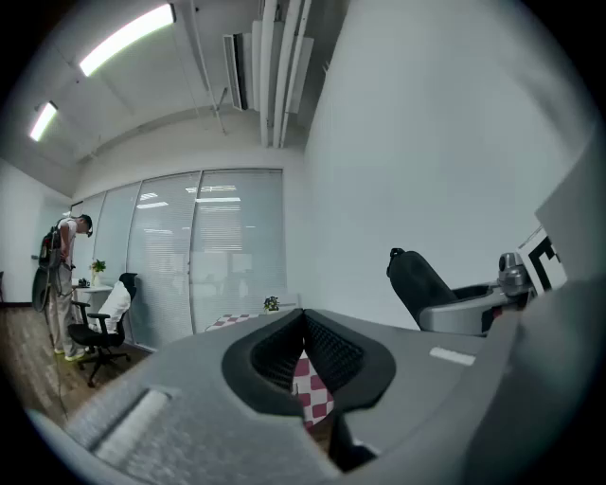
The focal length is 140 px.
Quick one: depth of the spot at pixel (232, 292), in centimetres? Roughly is fine. Tell me briefly.
Answer: About 140 centimetres from the camera.
Quick one: depth of the spot at pixel (418, 267), in centimetres? Roughly is fine. Tell me briefly.
Answer: About 15 centimetres from the camera.
Quick one: depth of the spot at pixel (291, 161), in centimetres? Roughly is fine. Tell me briefly.
Answer: About 179 centimetres from the camera.
Quick one: depth of the spot at pixel (273, 184), in centimetres? Roughly is fine. Tell me briefly.
Answer: About 171 centimetres from the camera.
Quick one: depth of the spot at pixel (171, 226), in centimetres? Roughly is fine. Tell me briefly.
Answer: About 138 centimetres from the camera.
